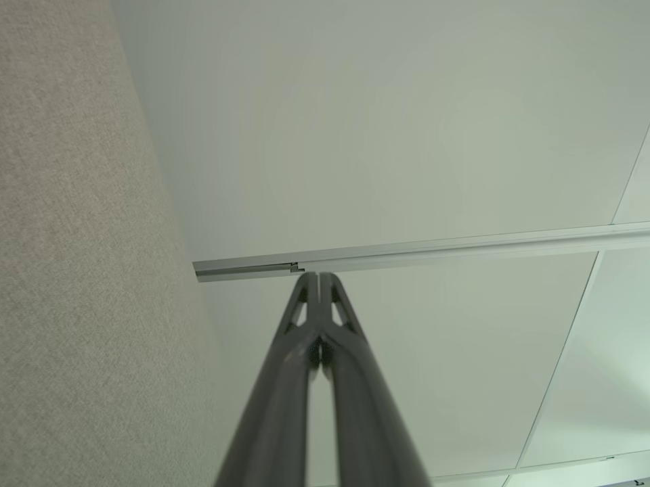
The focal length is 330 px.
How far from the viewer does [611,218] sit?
74.6 cm

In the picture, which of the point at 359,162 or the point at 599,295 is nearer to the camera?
the point at 359,162

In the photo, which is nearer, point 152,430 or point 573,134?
point 152,430

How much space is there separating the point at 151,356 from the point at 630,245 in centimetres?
95.4

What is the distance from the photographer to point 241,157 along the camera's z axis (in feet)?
2.144

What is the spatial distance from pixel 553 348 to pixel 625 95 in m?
0.621

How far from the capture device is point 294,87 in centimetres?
60.7

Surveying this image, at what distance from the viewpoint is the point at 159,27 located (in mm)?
549

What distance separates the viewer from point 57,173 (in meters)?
0.206

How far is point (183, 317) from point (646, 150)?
0.902 meters

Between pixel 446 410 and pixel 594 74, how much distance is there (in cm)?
90.3

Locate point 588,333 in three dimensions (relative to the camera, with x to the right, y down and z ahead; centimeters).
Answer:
(68.5, 23.5, 83.2)

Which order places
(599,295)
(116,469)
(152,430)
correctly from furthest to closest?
(599,295), (152,430), (116,469)

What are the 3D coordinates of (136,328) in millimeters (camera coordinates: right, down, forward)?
(-154, 69, 266)

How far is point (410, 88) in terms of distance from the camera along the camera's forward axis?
2.026 ft

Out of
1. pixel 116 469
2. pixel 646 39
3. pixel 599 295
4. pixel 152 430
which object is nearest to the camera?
pixel 116 469

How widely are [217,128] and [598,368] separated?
1162 mm

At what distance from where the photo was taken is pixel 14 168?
173 mm

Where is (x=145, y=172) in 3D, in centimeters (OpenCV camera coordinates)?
(-17.7, -7.0, 32.8)

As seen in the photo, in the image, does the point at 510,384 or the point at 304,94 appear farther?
the point at 510,384

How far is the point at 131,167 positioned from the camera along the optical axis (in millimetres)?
301

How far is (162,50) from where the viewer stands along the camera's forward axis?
22.22 inches

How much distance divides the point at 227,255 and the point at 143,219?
0.443 metres
